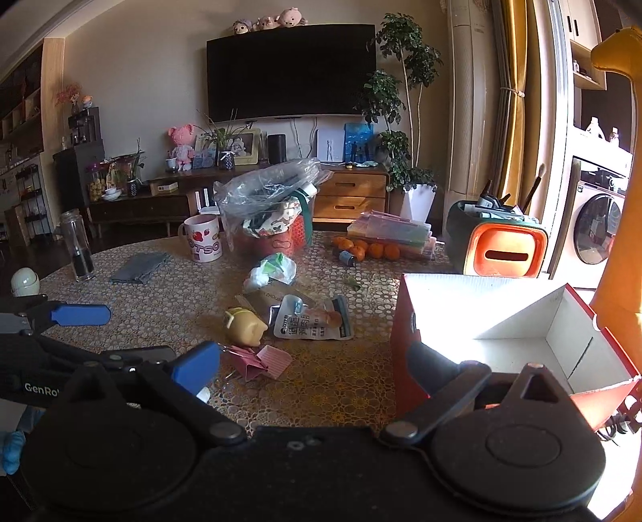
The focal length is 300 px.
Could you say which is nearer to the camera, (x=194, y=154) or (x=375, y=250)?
(x=375, y=250)

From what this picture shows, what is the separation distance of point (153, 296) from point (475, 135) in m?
1.735

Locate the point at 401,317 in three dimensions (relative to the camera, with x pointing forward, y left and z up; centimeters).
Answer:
(35.7, -10.6, -5.3)

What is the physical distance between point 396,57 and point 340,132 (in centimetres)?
68.0

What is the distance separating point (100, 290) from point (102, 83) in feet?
8.859

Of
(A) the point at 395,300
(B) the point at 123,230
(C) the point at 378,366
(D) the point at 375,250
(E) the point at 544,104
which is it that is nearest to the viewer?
(C) the point at 378,366

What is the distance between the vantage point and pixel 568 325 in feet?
1.046

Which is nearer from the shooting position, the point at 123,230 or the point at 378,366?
the point at 378,366

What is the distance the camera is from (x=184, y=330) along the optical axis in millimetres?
444

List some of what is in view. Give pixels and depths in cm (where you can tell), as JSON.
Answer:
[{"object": "glass bottle", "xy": [78, 245]}, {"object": "binder clip", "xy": [257, 361], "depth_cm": 35.9}, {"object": "red box", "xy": [405, 345]}]

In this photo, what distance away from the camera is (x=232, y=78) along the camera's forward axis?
1728 millimetres

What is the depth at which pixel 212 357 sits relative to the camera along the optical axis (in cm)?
11.4

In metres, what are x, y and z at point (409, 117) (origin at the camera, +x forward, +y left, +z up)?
(1.648, -0.596, 0.993)

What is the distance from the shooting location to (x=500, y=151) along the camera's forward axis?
1315 mm

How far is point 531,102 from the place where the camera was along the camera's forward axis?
1.099 meters

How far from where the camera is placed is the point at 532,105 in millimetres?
1101

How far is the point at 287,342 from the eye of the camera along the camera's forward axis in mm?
422
